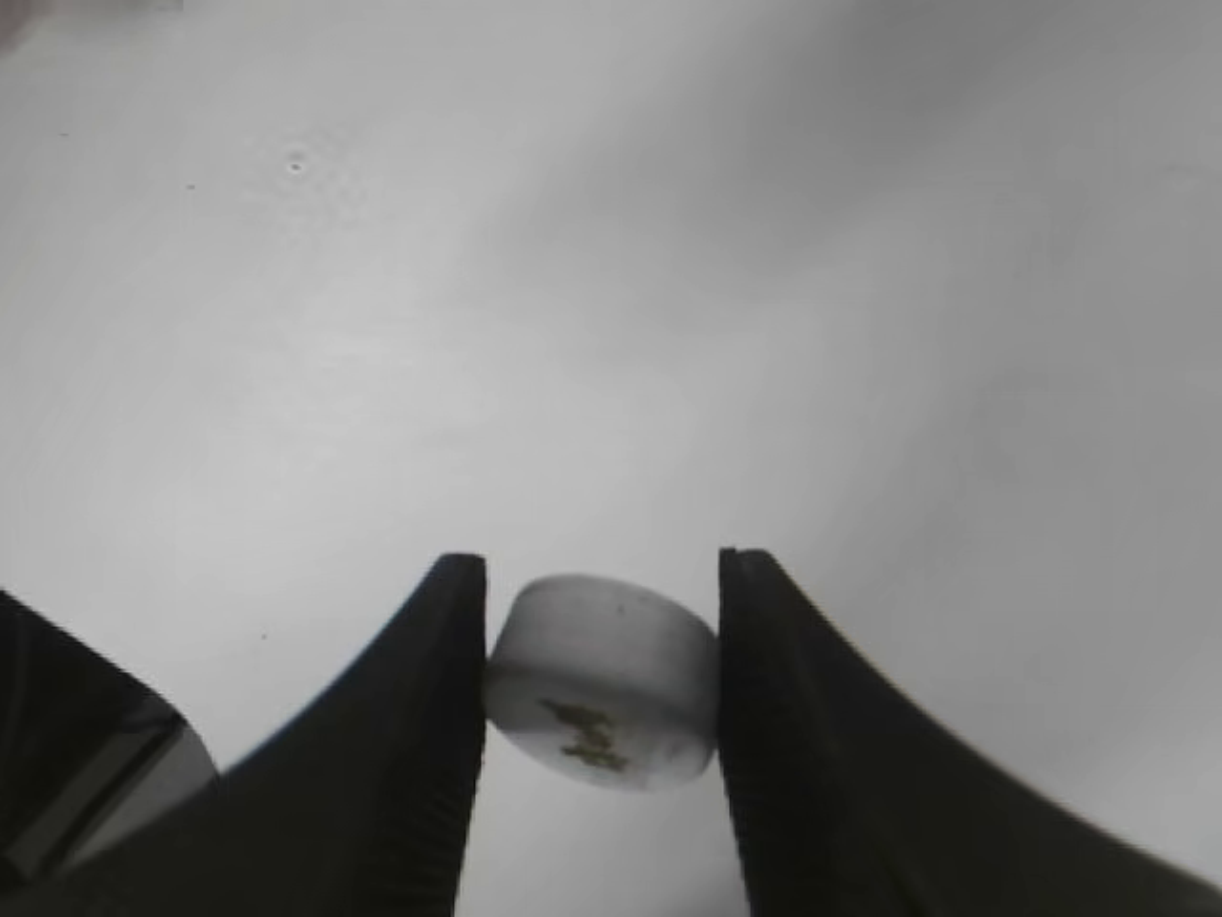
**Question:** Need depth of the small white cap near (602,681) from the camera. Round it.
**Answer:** ~0.10 m

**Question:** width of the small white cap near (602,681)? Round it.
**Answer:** ~0.03 m

